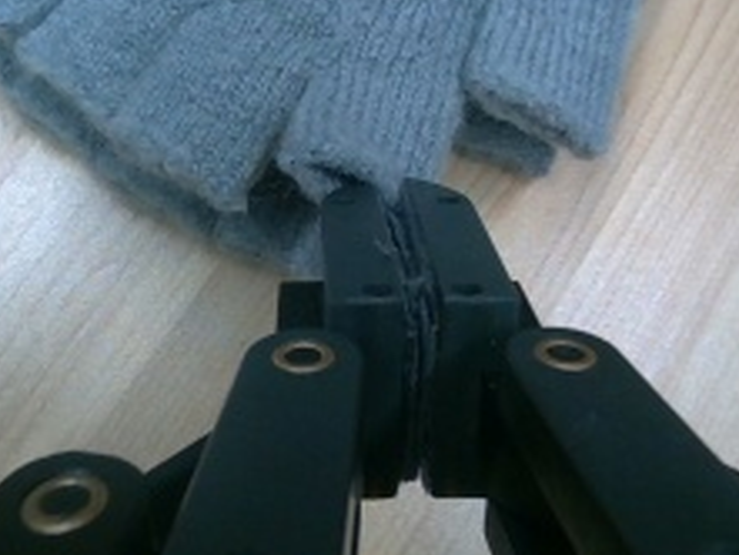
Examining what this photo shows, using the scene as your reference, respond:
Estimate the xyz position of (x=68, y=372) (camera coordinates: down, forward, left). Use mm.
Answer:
(17, 126, 53)

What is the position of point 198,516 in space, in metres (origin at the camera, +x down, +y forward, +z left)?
(0.019, 0.056, 0.013)

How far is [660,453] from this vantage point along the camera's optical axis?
0.06m

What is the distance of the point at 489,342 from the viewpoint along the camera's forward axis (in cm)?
8.5

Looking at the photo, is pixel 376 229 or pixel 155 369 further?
pixel 155 369

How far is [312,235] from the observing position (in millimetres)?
122

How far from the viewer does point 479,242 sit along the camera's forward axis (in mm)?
95

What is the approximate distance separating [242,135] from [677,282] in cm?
9.0

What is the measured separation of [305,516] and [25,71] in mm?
109

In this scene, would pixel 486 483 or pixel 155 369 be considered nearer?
pixel 486 483

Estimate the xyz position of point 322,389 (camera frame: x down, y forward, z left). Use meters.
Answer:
(0.011, 0.072, 0.005)

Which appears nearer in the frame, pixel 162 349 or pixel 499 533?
pixel 499 533

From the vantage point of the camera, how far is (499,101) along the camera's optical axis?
116 mm

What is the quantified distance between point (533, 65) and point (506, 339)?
2.14 inches

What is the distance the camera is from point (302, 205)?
0.399ft

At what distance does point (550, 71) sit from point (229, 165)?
0.179 feet

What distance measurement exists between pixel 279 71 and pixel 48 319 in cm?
6.0

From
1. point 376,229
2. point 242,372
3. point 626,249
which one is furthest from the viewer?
point 626,249

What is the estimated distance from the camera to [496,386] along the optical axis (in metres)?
0.08

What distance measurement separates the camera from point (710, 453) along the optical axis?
2.51 inches

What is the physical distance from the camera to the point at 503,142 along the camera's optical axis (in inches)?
5.48

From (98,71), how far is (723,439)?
0.13 metres

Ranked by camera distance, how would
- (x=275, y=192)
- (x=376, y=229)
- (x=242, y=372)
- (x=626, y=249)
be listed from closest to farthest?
(x=242, y=372)
(x=376, y=229)
(x=275, y=192)
(x=626, y=249)
